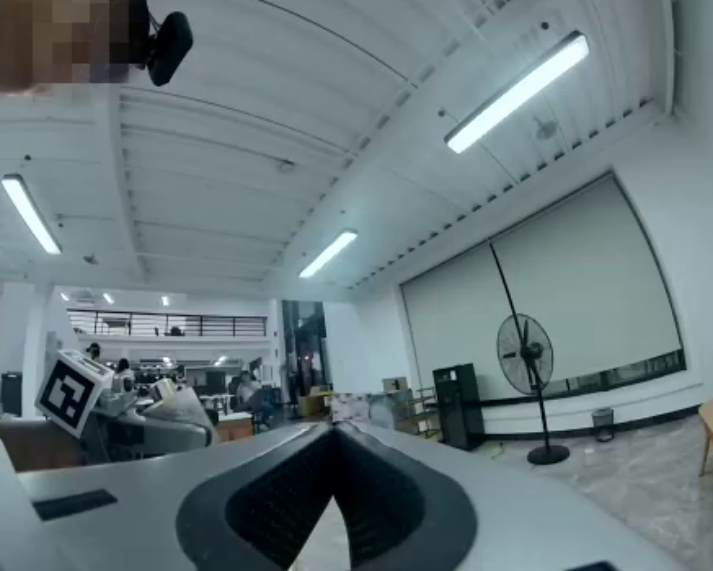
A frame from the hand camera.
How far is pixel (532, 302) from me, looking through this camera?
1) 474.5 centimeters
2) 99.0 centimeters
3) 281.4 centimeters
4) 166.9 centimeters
3)

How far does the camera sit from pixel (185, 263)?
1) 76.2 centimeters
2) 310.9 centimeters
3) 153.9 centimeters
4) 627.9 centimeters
2)

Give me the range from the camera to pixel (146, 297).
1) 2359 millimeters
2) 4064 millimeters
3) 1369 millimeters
2)

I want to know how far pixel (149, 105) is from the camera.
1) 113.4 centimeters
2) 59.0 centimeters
1)

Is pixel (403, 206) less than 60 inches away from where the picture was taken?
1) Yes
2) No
2)

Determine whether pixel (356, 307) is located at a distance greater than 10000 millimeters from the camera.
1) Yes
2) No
2)

